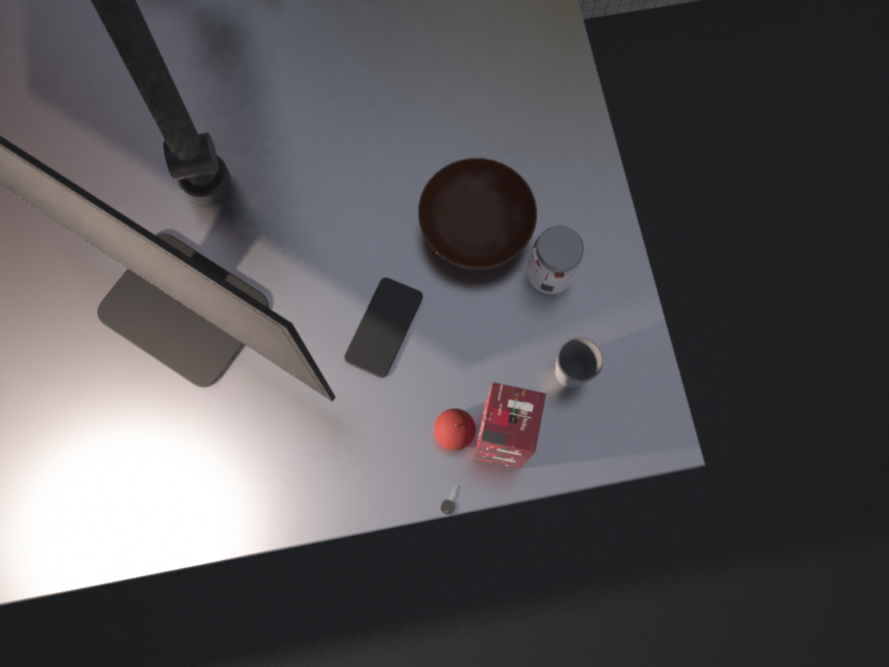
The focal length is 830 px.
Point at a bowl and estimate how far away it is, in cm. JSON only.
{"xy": [477, 213], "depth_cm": 131.1}
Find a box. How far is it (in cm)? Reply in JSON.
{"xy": [509, 425], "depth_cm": 103.5}
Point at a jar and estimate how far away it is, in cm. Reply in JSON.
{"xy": [555, 259], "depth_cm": 118.1}
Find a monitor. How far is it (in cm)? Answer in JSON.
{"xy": [171, 273], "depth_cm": 91.7}
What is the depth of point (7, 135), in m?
1.341
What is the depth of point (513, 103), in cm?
136.8
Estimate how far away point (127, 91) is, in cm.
136.5
